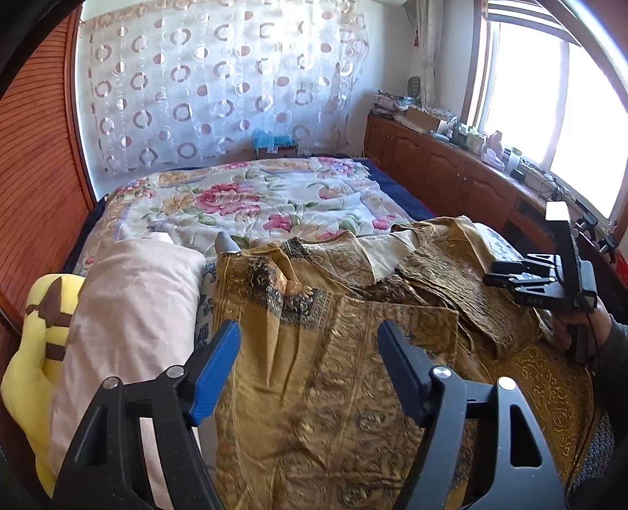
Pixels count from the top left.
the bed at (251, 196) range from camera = 90 centimetres
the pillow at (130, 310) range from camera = 15 centimetres
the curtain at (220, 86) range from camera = 129 centimetres
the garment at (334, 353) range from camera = 19 centimetres
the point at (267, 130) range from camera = 164 centimetres
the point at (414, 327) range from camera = 21 centimetres
